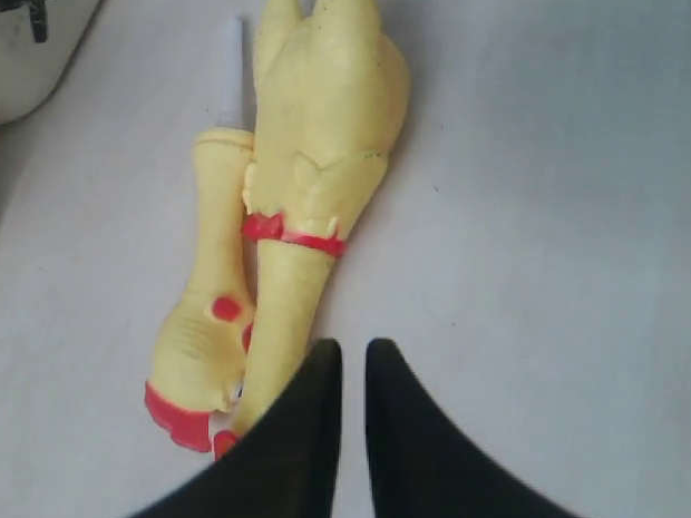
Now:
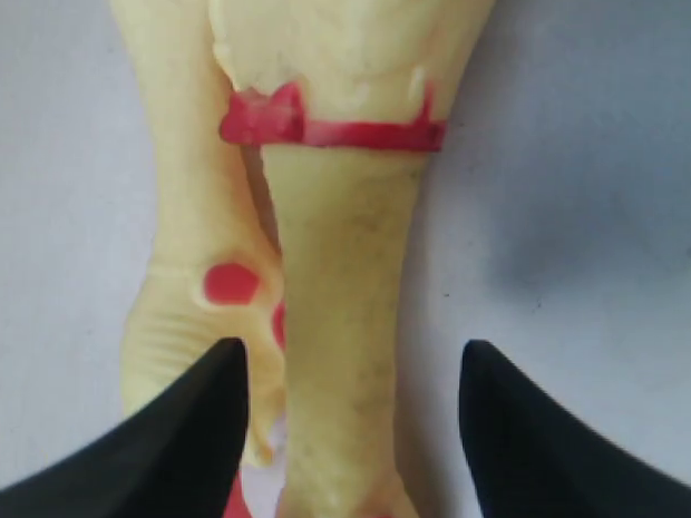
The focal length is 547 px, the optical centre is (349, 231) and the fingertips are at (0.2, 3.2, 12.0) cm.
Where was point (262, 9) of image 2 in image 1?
[273, 180]
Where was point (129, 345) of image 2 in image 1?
[166, 332]
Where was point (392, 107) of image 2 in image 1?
[321, 231]
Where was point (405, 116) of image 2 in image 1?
[326, 235]
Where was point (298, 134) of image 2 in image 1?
[279, 236]
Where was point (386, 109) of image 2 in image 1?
[318, 231]
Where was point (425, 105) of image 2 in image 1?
[335, 232]
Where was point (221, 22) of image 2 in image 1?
[249, 181]
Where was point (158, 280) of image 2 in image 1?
[188, 301]
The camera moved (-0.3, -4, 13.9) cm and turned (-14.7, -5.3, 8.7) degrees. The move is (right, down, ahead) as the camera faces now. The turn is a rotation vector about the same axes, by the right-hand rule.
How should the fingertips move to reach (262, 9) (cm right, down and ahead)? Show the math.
Same point in image 1: (273, 180)
Lens distortion: small
Without the rotation = (273, 180) rotated by (14.7, 5.3, -8.7) degrees = (303, 42)
Disparity in x = 303 - 262 = 41 px
Pixels from centre = 303 - 349 = -46 px
Depth = (focal length · move right - pixels from centre · move ahead) / disparity = (547 · (-0.3) - (-46) · 13.9) / 41 = (-164.1 - (-639.4)) / 41 = 475.3 / 41 = 11.6 cm
Right of the camera = (x - centre x) · depth / focal length = (262 - 349) · 11.6 / 547 = -1.8 cm
Down from the camera = (y - centre y) · depth / focal length = (9 - 231) · 11.6 / 547 = -4.7 cm
From the fingertips = (right, down, depth) - fingertips = (-1.8, -4.7, 11.6) - (0.2, 3.2, 12.0) = (-2.0, -7.9, -0.4) cm
Between the fingers? no
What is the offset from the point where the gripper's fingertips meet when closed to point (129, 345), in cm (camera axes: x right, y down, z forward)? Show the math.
Same point in image 1: (166, 332)
Lens distortion: small
Without the rotation = (166, 332) rotated by (14.7, 5.3, -8.7) degrees = (230, 212)
Disparity in y = 212 - 345 = -133 px
Pixels from centre = 212 - 231 = -19 px
Depth = (focal length · move down - pixels from centre · move ahead) / disparity = (547 · (-4) - (-19) · 13.9) / (-133) = (-2188 - (-264.1)) / (-133) = -1923.9 / (-133) = 14.5 cm
Right of the camera = (x - centre x) · depth / focal length = (129 - 349) · 14.5 / 547 = -5.8 cm
Down from the camera = (y - centre y) · depth / focal length = (345 - 231) · 14.5 / 547 = 3.0 cm
From the fingertips = (right, down, depth) - fingertips = (-5.8, 3.0, 14.5) - (0.2, 3.2, 12.0) = (-6.0, -0.2, 2.5) cm
Between the fingers? no
